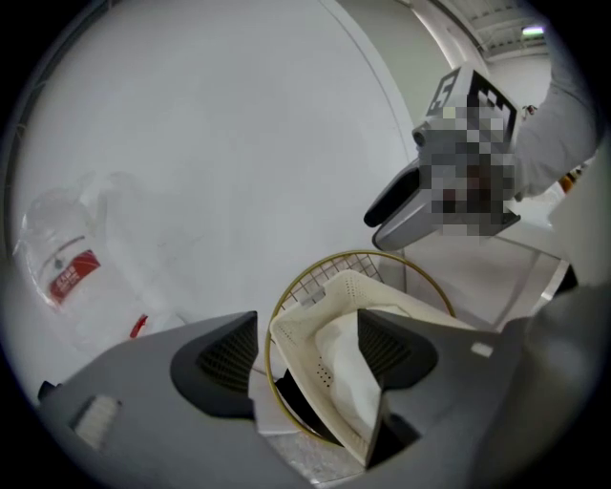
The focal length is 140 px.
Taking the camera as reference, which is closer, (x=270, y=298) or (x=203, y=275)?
(x=203, y=275)

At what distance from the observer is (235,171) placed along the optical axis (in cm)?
29.9

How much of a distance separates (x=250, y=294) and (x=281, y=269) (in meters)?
0.12

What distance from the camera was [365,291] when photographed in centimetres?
33.4

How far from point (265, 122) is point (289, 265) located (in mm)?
384

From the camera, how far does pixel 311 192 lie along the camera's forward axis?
36.5 cm

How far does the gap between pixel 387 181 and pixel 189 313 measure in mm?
781

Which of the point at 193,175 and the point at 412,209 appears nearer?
the point at 412,209

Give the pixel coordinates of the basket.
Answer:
(316,329)

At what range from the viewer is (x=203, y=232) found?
0.32m

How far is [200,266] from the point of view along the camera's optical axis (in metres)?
0.34

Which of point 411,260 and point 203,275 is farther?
point 411,260

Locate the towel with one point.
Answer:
(347, 376)

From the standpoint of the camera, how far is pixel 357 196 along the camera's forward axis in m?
0.40

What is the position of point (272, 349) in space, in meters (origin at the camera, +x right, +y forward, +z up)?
(-0.123, 0.427, -0.376)

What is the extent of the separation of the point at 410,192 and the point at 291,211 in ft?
0.90

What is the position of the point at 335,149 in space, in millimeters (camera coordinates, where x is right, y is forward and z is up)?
(76, 346, 251)

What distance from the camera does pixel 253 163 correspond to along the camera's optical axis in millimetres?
306

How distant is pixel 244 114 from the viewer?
26.0cm
